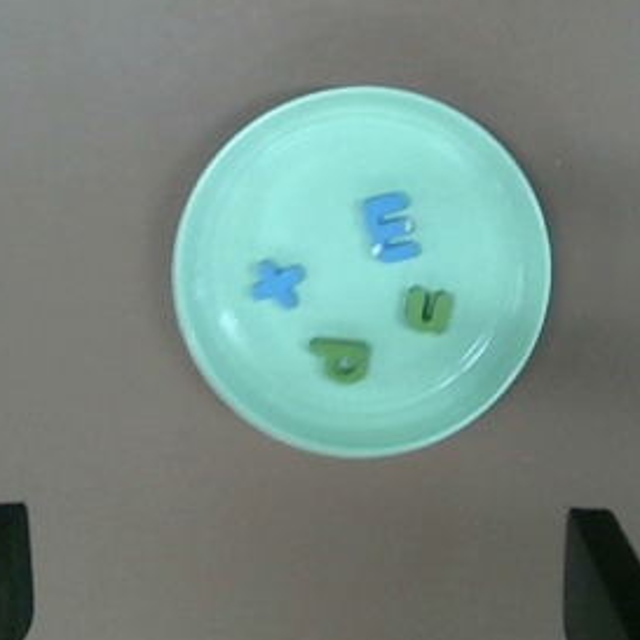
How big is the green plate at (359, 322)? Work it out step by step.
True size ≈ 20.0 cm
Edge pixels: (174, 271), (549, 271)
Size in the image = 549 − 174 = 375 px
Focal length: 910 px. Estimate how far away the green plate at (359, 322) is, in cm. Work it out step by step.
Distance from the camera = focal length × true size / size in the image = 910 × 20.0 / 375 = 48.5 cm
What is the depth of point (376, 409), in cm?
51.5
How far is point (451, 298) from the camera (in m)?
0.507
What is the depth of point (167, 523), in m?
0.530
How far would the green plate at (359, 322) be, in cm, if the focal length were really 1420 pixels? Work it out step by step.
Distance from the camera = focal length × true size / size in the image = 1420 × 20.0 / 375 = 75.7 cm
